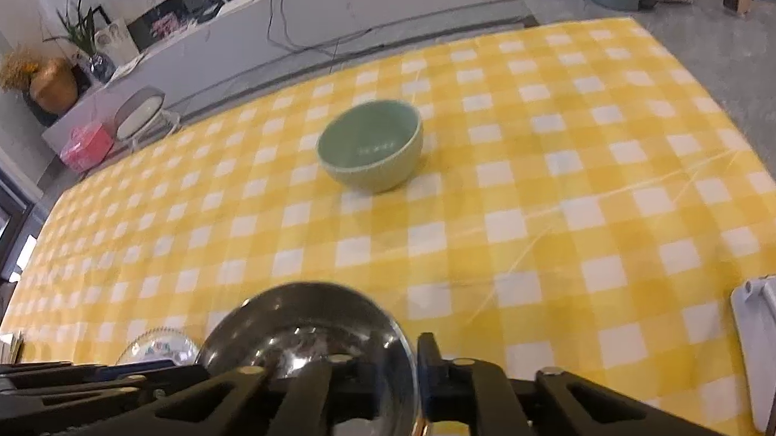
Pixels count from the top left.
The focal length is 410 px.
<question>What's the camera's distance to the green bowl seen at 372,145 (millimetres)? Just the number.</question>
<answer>399</answer>
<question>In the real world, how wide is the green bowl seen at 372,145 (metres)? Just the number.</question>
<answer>0.097</answer>
